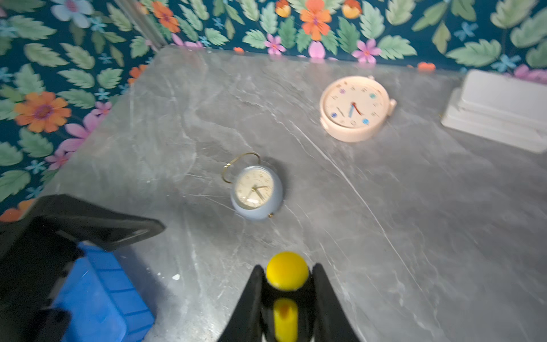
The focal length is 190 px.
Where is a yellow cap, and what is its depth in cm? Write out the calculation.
Position in the image: (287, 272)
Edges: (266, 271), (308, 271)
Span in the image = 308 - 266 = 42 px
Real span ≈ 1.7 cm
Depth = focal length * real span / span in the image = 190 * 1.7 / 42 = 7.7 cm
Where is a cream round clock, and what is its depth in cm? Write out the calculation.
Position in the image: (356, 105)
Edges: (329, 133), (378, 82)
Span in the image = sqrt((378 - 329)^2 + (133 - 82)^2) = 71 px
Real span ≈ 12.9 cm
Depth = focal length * real span / span in the image = 190 * 12.9 / 71 = 34.5 cm
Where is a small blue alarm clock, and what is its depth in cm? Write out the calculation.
Position in the image: (257, 190)
Edges: (230, 195), (278, 177)
Span in the image = sqrt((278 - 230)^2 + (195 - 177)^2) = 51 px
Real span ≈ 8.3 cm
Depth = focal length * real span / span in the image = 190 * 8.3 / 51 = 30.9 cm
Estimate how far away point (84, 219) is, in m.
0.16
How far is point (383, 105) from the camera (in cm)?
34.4
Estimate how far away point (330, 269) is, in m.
0.28
